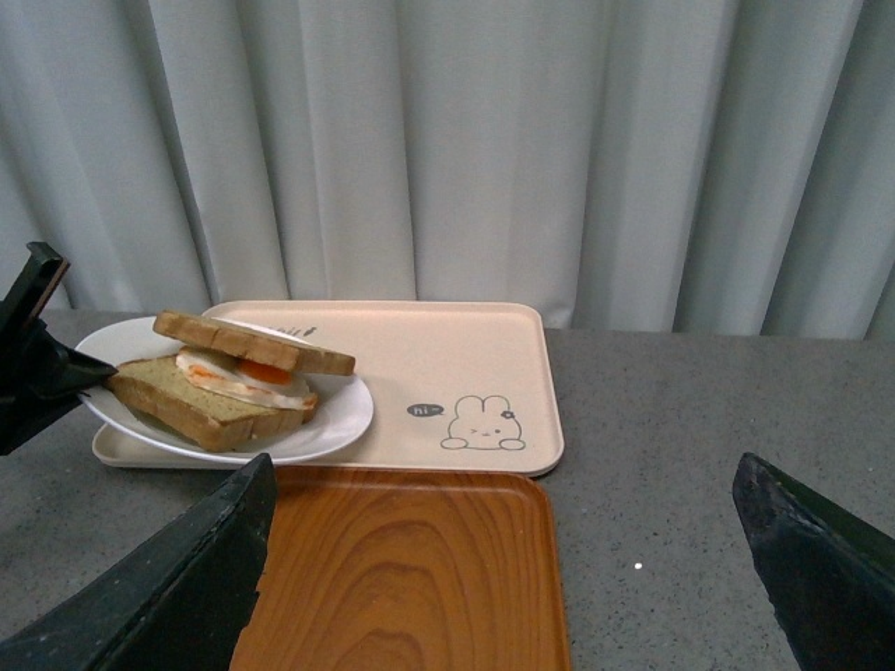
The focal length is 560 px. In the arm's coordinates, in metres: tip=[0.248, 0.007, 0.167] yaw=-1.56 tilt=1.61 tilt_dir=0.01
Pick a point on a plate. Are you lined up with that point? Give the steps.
Plate: pixel (337, 420)
Spot straight below the gripper: below the picture
Error right in the picture ~ -0.109 m
Error up in the picture ~ 0.307 m
Picture right, in the arm's axes = (cos(yaw), sin(yaw)) = (cos(-1.56), sin(-1.56)) = (0.011, -1.000)
Picture up, in the arm's axes = (-sin(yaw), cos(yaw)) = (1.000, 0.011)
Move = error right * picture right + error up * picture up = -0.109 * (0.011, -1.000) + 0.307 * (1.000, 0.011) = (0.306, 0.112) m
Goal = tip + move = (0.248, 0.007) + (0.306, 0.112) = (0.554, 0.119) m
Distance to move = sqrt(0.306**2 + 0.112**2) = 0.326 m
Lined up (within 0.02 m)? 0.326 >= 0.02, so no
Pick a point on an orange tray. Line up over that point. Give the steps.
Orange tray: pixel (406, 573)
Spot straight below the gripper: below the picture
Error right in the picture ~ -0.042 m
Error up in the picture ~ 0.164 m
Picture right, in the arm's axes = (cos(yaw), sin(yaw)) = (cos(-1.56), sin(-1.56)) = (0.011, -1.000)
Picture up, in the arm's axes = (-sin(yaw), cos(yaw)) = (1.000, 0.011)
Move = error right * picture right + error up * picture up = -0.042 * (0.011, -1.000) + 0.164 * (1.000, 0.011) = (0.164, 0.044) m
Goal = tip + move = (0.248, 0.007) + (0.164, 0.044) = (0.412, 0.051) m
Distance to move = sqrt(0.164**2 + 0.044**2) = 0.170 m
Lined up before the move (within 0.02 m)? 0.170 >= 0.02, so no
